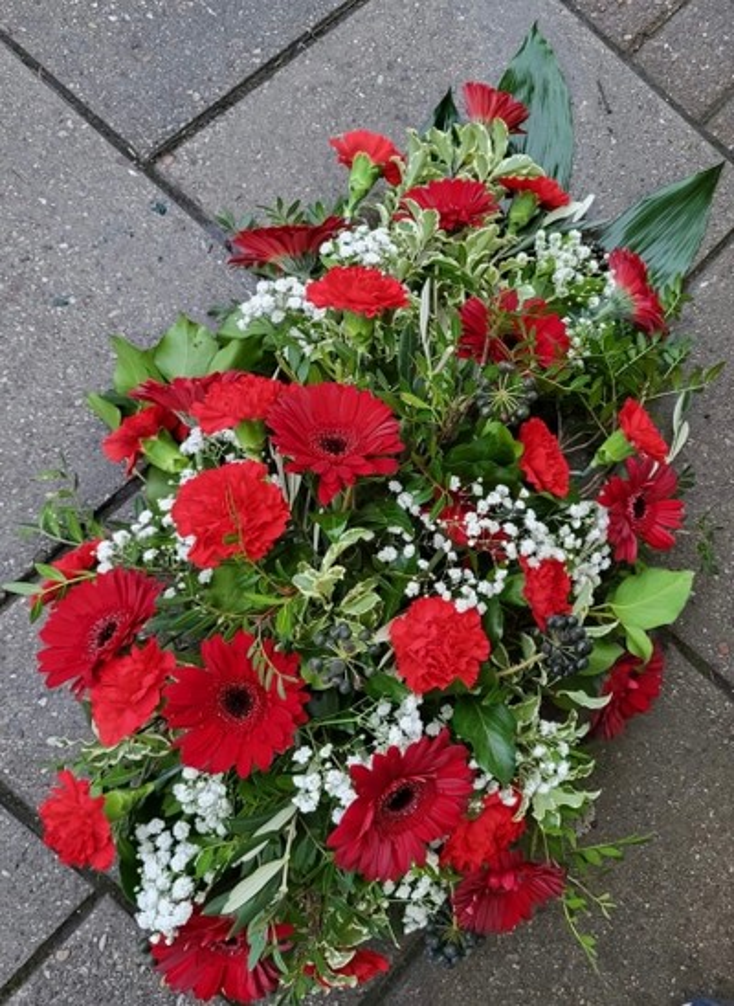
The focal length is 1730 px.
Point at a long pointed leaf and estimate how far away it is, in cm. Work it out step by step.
Pixel: (542, 105)
Opposite edges: (531, 28), (566, 188)
Span in the image = sqrt((566 - 531)**2 + (188 - 28)**2) = 164 px
True span ~ 11.5 cm
Distance from the camera = focal length * true span / span in the image = 1730 * 11.5 / 164 = 121.3 cm
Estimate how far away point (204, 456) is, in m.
1.040
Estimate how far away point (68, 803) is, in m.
0.984
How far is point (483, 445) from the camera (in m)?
1.007
